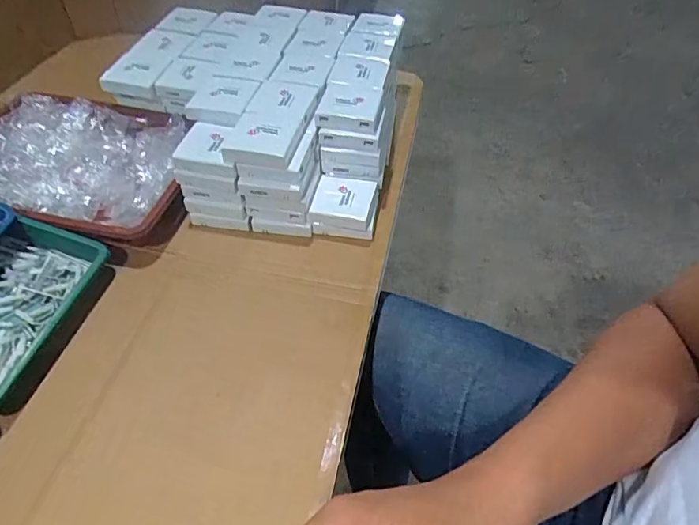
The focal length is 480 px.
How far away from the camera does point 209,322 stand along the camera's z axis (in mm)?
595

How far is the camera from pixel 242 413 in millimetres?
533

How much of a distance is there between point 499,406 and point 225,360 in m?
0.310

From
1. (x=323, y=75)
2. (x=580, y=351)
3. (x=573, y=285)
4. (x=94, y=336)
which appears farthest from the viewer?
(x=573, y=285)

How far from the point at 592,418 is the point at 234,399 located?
37.2cm

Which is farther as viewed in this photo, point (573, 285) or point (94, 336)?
point (573, 285)

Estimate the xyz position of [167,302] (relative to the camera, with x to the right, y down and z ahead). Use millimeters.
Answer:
(-230, 50, 606)

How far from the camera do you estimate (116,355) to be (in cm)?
55.7

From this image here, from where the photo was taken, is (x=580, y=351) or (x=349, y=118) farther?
(x=580, y=351)

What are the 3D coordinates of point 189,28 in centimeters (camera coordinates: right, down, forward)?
(-27.5, -40.3, 83.2)

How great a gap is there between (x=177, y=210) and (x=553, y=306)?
1.259 meters

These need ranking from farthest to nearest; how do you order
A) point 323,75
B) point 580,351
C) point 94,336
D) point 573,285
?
point 573,285
point 580,351
point 323,75
point 94,336

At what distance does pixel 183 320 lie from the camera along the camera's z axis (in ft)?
1.949

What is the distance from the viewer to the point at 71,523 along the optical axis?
459 mm

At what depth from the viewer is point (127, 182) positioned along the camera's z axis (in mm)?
703

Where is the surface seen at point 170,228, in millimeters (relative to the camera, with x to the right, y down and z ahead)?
(-250, -48, 675)

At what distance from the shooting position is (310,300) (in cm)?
61.0

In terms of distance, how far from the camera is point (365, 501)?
9.73 inches

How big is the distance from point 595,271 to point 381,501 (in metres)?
1.642

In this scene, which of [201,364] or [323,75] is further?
[323,75]

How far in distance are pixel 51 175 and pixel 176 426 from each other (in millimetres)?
426

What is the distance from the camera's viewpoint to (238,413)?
1.749ft

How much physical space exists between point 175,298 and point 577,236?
5.319 ft
